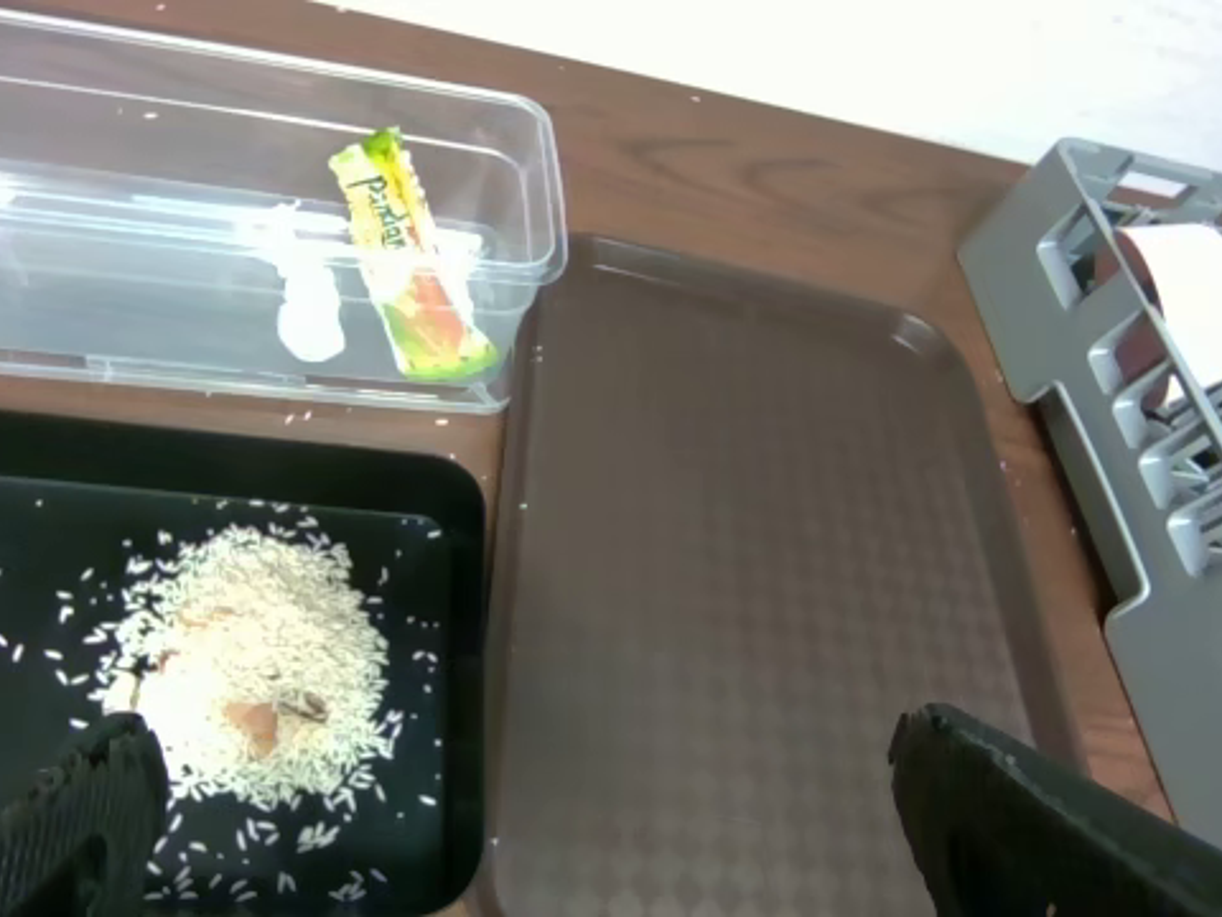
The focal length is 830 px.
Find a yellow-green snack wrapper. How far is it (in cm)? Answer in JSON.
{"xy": [441, 345], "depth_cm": 41.3}
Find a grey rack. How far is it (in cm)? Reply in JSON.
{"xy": [1215, 625], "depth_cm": 40.6}
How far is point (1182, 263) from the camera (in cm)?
46.7
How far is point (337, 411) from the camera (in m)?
0.426
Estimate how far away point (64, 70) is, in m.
0.405
